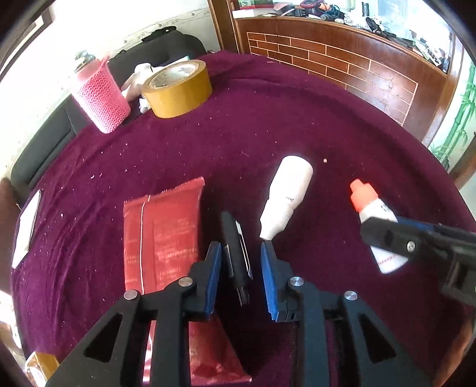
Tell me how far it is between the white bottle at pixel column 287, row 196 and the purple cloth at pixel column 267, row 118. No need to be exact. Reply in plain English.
Just about 12 cm.
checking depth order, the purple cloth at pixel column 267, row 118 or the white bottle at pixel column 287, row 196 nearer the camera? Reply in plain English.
The white bottle.
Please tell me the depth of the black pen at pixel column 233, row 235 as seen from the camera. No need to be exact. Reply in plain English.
About 13 cm.
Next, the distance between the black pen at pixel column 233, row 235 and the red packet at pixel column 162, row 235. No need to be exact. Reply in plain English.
Close to 5 cm.
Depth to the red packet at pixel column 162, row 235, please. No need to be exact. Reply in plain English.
I'd estimate 12 cm.
